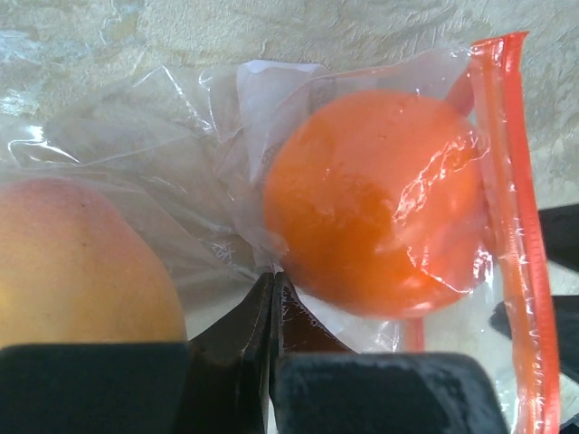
Determine the physical width of the orange fruit at pixel (374, 203).
76 mm

please estimate depth for the orange fruit at pixel (374, 203)
115 mm

